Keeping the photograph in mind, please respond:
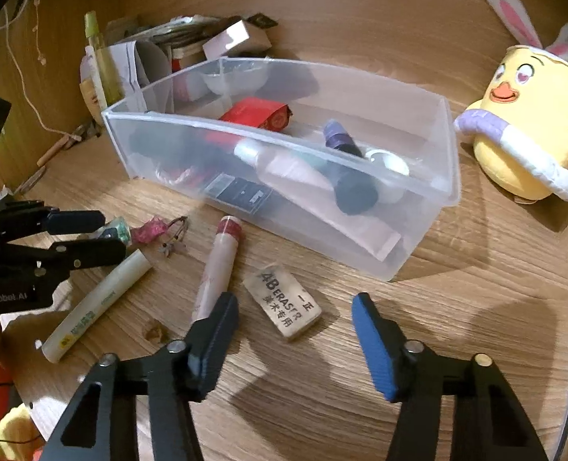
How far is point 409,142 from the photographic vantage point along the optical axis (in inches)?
8.31

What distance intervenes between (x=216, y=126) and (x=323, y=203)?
2.54 inches

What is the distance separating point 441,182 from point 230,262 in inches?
4.65

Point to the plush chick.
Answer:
[534, 131]

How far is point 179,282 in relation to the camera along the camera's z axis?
14.1cm

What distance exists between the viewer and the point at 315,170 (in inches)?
4.04

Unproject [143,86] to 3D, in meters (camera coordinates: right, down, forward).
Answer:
(-0.192, -0.195, 0.253)

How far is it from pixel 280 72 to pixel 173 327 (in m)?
0.248

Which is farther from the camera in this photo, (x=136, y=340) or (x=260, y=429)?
(x=136, y=340)

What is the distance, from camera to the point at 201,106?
9.88 inches

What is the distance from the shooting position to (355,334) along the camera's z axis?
0.118 m

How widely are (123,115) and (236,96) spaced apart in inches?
6.48

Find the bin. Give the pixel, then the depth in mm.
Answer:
(418, 227), 95 mm

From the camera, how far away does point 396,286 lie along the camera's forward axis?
134 mm

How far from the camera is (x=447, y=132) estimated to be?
0.113 metres

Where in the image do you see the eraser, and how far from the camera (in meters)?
(287, 302), 0.120 meters

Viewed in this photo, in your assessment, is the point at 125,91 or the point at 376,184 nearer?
the point at 376,184

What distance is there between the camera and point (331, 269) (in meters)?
0.145

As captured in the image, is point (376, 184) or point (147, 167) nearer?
point (376, 184)

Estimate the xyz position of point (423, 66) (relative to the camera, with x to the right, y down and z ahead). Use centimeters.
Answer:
(18.4, -22.2, 23.8)
